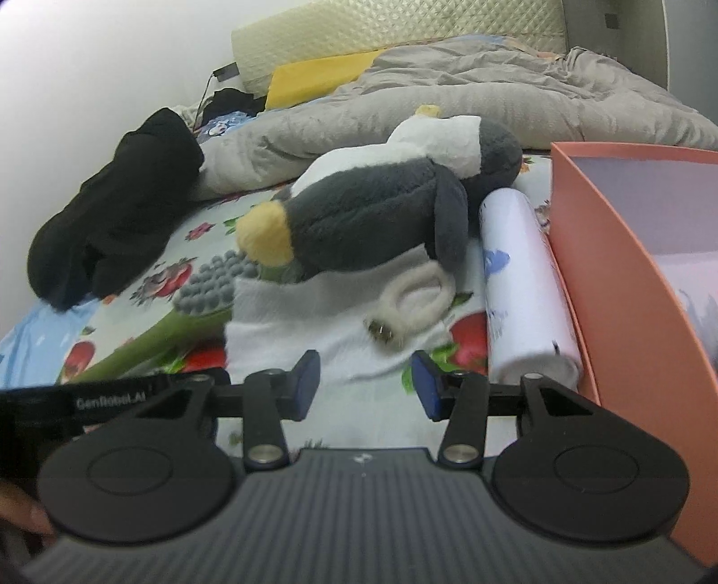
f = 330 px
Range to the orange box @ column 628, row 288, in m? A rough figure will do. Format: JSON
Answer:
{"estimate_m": 0.12}
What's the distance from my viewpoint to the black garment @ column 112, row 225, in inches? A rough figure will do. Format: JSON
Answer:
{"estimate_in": 17}
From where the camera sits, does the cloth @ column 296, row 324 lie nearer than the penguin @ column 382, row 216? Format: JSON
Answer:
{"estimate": false}
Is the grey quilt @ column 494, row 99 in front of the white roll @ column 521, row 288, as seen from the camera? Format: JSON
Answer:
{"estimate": false}
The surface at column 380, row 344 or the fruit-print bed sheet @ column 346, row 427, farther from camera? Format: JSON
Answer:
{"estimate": "surface at column 380, row 344"}
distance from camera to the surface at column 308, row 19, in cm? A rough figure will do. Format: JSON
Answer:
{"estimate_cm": 135}
